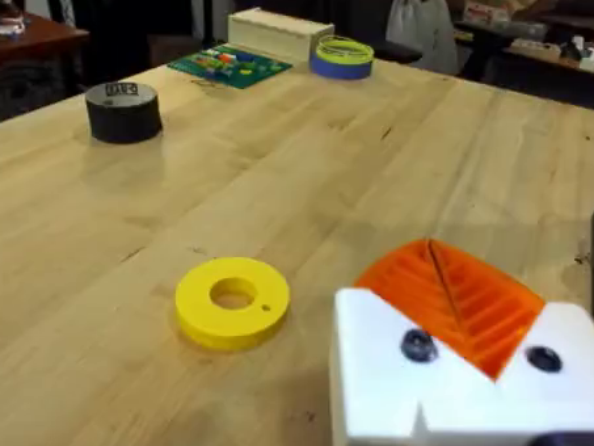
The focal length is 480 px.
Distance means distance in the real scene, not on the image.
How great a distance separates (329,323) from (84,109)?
1.596 ft

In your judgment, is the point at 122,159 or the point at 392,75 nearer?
the point at 122,159

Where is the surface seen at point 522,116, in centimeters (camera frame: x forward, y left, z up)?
(78.6, -37.6, 17.8)

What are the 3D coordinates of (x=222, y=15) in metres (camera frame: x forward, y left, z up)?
(2.614, 0.401, 1.122)

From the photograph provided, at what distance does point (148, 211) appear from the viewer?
0.480 metres

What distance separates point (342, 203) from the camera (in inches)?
20.47

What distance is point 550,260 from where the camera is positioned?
466 millimetres

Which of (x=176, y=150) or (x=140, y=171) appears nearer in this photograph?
(x=140, y=171)

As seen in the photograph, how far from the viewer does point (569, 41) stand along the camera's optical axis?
1.753m

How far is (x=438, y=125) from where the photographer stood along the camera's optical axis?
72.3 centimetres

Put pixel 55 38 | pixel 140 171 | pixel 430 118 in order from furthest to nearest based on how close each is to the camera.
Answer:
pixel 55 38 → pixel 430 118 → pixel 140 171

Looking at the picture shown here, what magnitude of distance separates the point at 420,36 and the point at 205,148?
1.201 metres

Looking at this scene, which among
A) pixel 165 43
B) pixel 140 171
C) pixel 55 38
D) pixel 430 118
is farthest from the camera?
pixel 165 43

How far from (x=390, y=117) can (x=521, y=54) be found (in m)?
1.287

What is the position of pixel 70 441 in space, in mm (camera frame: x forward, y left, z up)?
(283, 133, -128)

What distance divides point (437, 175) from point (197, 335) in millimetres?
377

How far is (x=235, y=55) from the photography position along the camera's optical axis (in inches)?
34.77

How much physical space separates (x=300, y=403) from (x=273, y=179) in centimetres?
29.4

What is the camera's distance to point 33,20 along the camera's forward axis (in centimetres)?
133.0

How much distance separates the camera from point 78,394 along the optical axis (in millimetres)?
309

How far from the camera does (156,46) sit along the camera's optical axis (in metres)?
2.408

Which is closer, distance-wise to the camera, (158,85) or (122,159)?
(122,159)

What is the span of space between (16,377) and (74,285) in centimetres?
8.8
